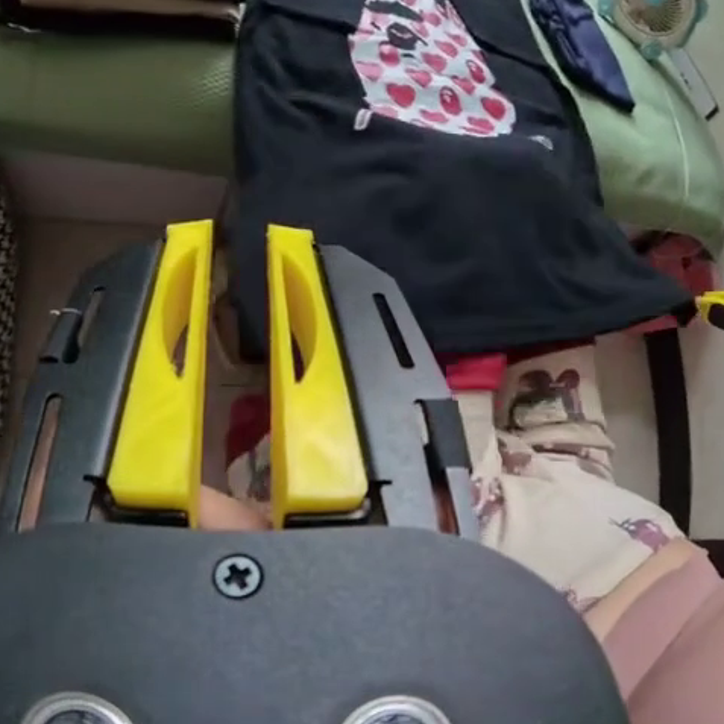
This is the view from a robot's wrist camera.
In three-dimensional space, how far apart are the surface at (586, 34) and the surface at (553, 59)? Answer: 7.3 inches
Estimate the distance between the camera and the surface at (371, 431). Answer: 3.1 inches
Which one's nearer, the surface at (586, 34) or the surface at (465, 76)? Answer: The surface at (465, 76)
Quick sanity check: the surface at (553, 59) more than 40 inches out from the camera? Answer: No
